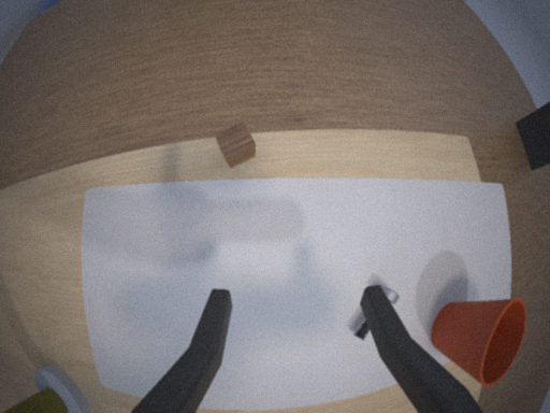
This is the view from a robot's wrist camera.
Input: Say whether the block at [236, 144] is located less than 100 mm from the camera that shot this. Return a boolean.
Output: False
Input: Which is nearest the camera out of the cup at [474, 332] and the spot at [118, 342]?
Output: cup at [474, 332]
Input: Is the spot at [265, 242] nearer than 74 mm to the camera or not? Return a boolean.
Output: False
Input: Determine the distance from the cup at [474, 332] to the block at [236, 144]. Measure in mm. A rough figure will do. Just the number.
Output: 249
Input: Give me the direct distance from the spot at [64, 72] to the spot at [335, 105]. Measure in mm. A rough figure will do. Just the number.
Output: 2337
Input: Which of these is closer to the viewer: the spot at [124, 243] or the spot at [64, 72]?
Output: spot at [124, 243]
